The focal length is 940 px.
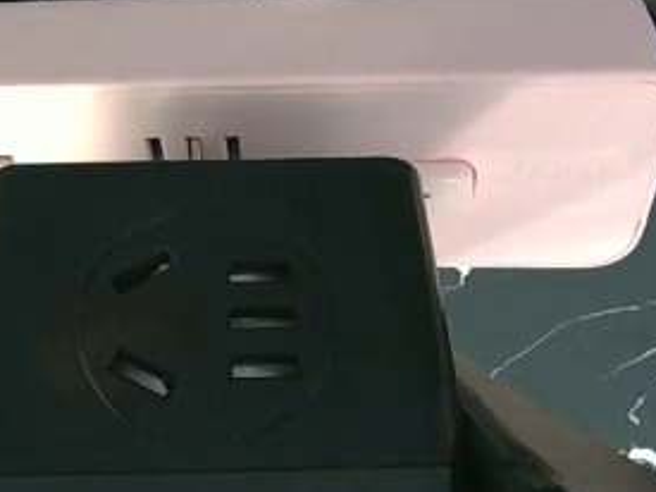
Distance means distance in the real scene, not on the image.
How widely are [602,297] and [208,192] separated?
0.130 metres

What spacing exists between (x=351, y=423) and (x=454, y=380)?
14 mm

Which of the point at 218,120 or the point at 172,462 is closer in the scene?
the point at 172,462

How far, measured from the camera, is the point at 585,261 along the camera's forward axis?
170 millimetres

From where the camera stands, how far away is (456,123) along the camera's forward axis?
14.6 cm

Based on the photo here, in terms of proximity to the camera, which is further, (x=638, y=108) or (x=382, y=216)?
(x=638, y=108)

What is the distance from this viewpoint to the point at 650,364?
242 millimetres

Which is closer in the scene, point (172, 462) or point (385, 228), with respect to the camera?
point (172, 462)

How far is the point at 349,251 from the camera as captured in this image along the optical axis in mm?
117

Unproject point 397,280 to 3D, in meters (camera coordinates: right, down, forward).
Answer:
(0.008, 0.004, 0.116)

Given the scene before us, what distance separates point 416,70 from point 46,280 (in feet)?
0.213

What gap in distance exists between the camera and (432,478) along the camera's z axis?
0.336 feet

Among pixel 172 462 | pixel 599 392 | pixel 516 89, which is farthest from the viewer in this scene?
pixel 599 392

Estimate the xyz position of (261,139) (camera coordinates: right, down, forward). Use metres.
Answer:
(-0.011, -0.017, 0.149)

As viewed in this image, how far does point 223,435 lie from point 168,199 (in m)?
0.033

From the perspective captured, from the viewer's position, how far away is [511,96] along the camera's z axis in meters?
0.143

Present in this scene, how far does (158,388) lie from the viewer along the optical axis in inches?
4.13

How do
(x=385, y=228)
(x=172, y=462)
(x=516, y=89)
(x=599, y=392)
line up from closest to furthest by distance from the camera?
(x=172, y=462) < (x=385, y=228) < (x=516, y=89) < (x=599, y=392)

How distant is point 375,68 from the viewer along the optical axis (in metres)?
0.144

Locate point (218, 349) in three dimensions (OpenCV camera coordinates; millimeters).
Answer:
(-13, 12, 107)

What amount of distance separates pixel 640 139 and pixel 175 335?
0.081m

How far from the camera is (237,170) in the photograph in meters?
0.122

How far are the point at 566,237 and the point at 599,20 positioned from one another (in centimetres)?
3.7
